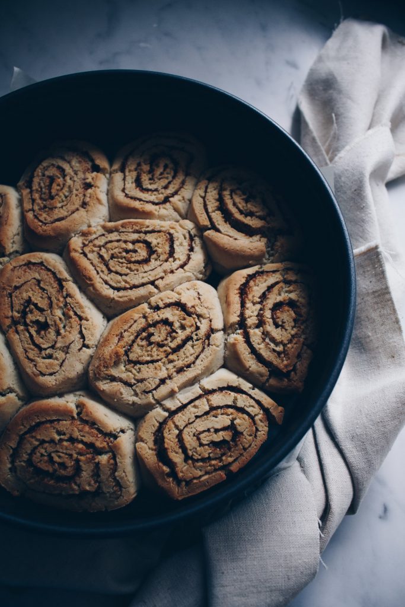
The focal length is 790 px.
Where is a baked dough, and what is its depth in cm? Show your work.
Pixel: (203, 434)
Edge pixels: (143, 475), (265, 395)
Apparent size = √((265 − 143)² + (475 − 395)²) = 146 px
Physical size ≈ 8.0 cm
Distance = focal length × physical size / apparent size = 790 × 8.0 / 146 = 43.3 cm
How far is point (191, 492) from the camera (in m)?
0.429
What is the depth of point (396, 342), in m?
0.483
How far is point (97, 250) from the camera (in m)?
0.458
